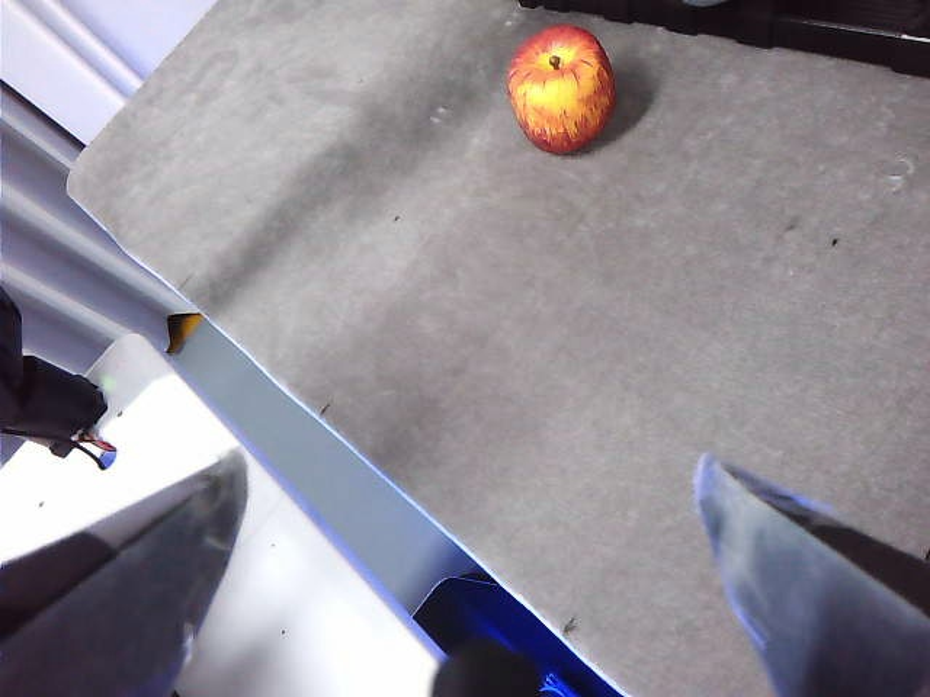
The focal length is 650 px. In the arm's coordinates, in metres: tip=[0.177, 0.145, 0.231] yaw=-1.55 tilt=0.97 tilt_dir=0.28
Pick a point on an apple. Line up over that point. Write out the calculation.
Apple: pixel (560, 79)
Where the gripper would land: (639, 633)
Gap right in the image ≈ 0.002 m
Gap up in the image ≈ 0.307 m
Image right, in the arm's axes = (cos(yaw), sin(yaw)) = (cos(-1.55), sin(-1.55)) = (0.021, -1.000)
Image up, in the arm's axes = (-sin(yaw), cos(yaw)) = (1.000, 0.021)
Move = gap right · image right + gap up · image up = 0.002 · (0.021, -1.000) + 0.307 · (1.000, 0.021) = (0.307, 0.004) m
Target = tip + move = (0.177, 0.145) + (0.307, 0.004) = (0.484, 0.149) m
Distance to move = √(0.307² + 0.004²) = 0.307 m
Lined up before moving (within 0.02 m)? 0.307 ≥ 0.02, so no
